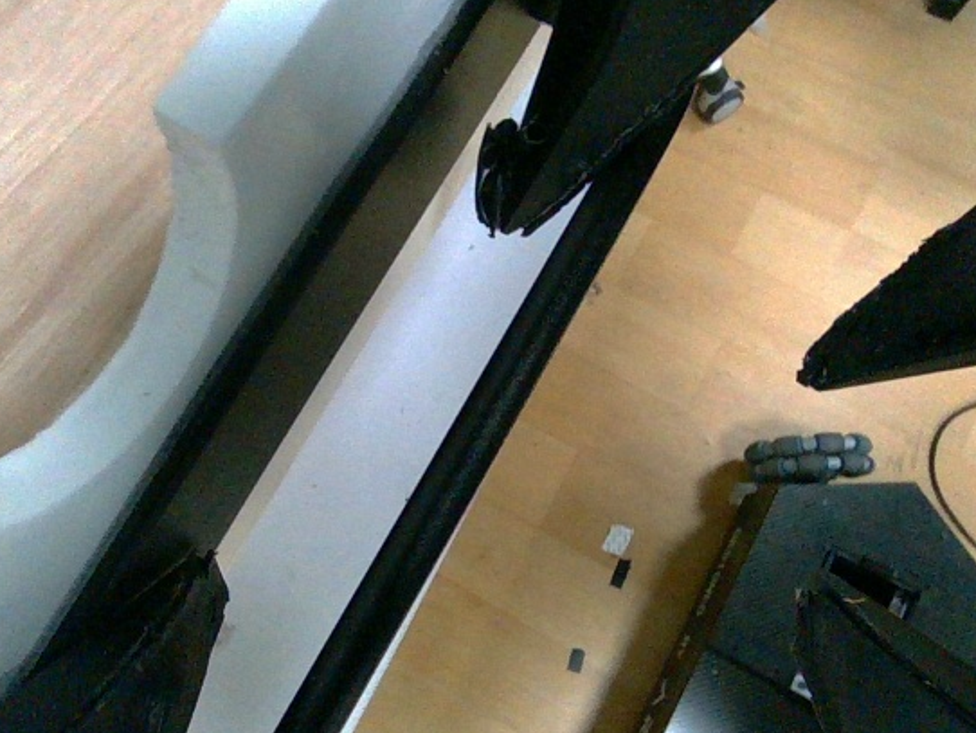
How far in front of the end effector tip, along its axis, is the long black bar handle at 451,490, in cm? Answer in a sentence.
The approach depth from the fingertips to the long black bar handle at 451,490 is about 0.6 cm.
